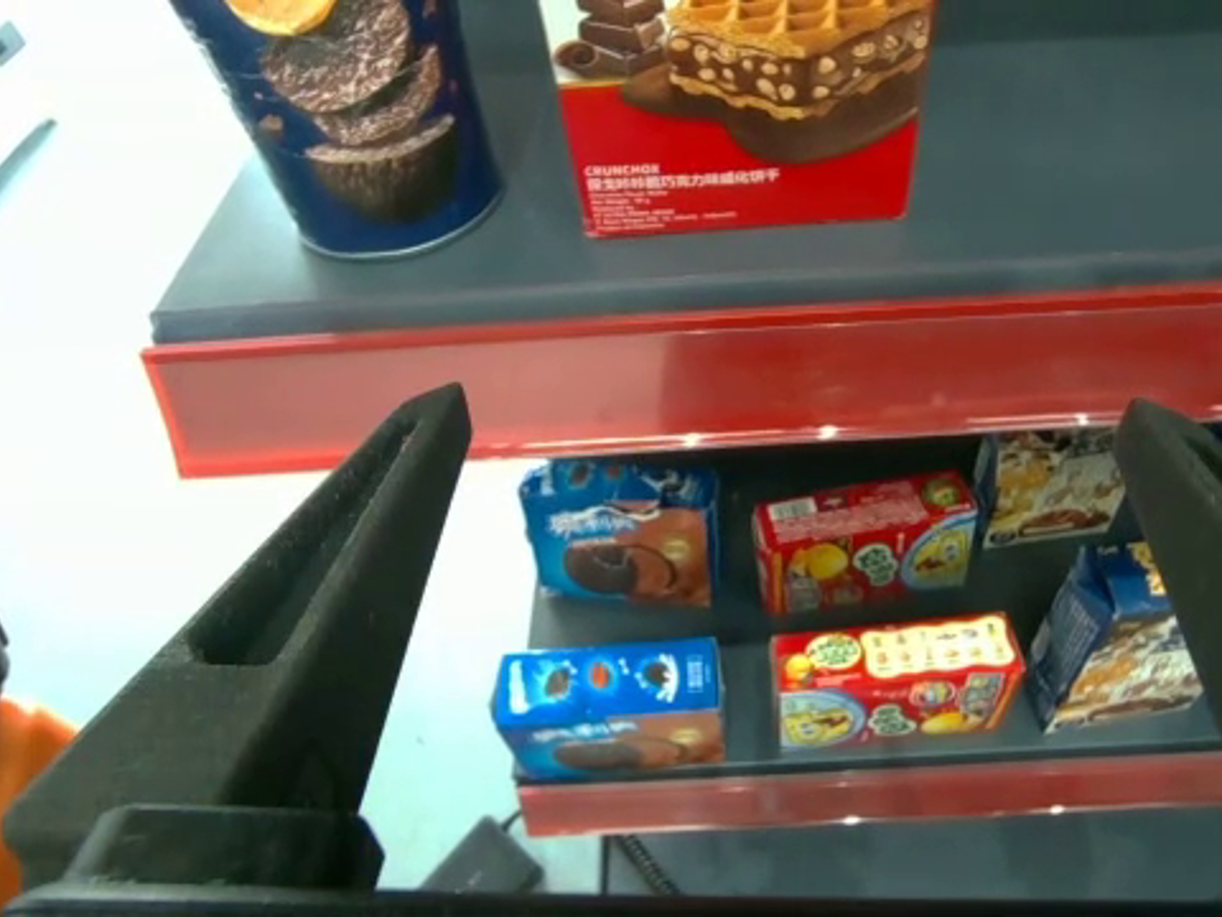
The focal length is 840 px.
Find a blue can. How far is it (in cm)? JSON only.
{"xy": [344, 115], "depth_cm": 22.1}
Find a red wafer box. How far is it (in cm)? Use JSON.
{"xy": [737, 105], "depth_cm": 22.1}
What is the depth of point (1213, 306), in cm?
23.4
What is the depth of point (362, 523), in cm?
9.7
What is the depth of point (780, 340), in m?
0.237
